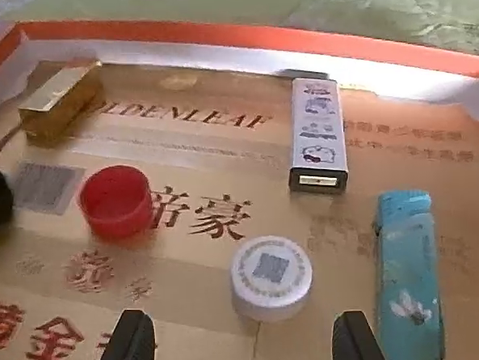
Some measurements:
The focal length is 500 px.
**Viewed in portrait after an anticlockwise quarter-turn, does the blue lighter lie toward the bottom or top?**
top

**After mirroring the image horizontally, which of the two has the smaller x coordinate, the red cap at pixel 115,201 or the white lid?**
the white lid

**Suppose two copies of the blue lighter slid sideways at the same speed in opposite directions. Which way, right or left, is the one that exits the photo last going?**
left

**Pulling the gold box at pixel 60,106 toward the side edge of the photo it's farthest from: right or left?**
right

**Which side edge of the image is the gold box at pixel 60,106 not close to, right or left?**
right

**Which of the blue lighter or the red cap at pixel 115,201 sits with a smaller gap to the image's lower border?**
the blue lighter

